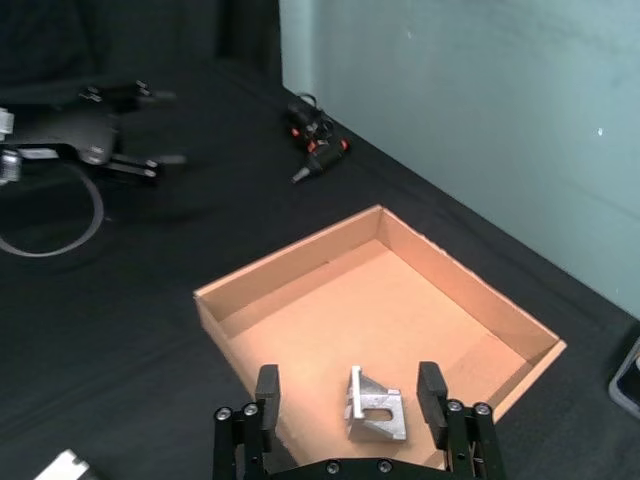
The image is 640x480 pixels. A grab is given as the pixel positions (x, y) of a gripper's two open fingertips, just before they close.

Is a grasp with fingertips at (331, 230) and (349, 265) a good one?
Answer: Yes

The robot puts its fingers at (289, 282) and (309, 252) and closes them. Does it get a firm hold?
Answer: No

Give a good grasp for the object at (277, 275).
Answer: [[472, 407], [505, 437]]

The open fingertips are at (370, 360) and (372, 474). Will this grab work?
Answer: Yes

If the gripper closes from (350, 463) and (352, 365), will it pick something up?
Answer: Yes

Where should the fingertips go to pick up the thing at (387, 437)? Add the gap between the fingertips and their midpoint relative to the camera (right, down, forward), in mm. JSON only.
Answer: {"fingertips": [[340, 458], [385, 368]], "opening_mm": 74, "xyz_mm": [32, 117, 273]}

